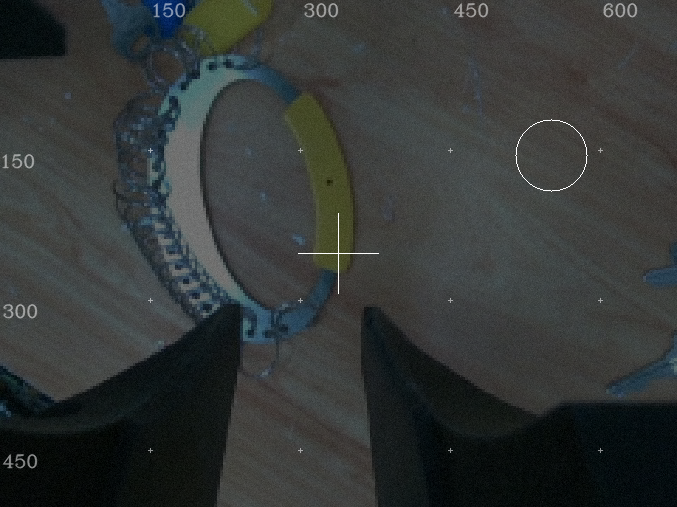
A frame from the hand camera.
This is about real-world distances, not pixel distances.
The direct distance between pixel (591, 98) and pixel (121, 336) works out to 9.6 inches.
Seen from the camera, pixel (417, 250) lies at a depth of 9.1 inches.
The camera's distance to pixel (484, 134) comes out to 8.8 inches.
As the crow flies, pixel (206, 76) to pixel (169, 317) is 4.6 inches.
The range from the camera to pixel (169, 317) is 9.6 inches.
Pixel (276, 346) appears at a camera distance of 9.4 inches.
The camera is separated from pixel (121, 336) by 9.7 inches.
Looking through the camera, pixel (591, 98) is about 8.6 inches away.
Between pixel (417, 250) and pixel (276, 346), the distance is 3.1 inches.
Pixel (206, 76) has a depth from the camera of 9.1 inches.
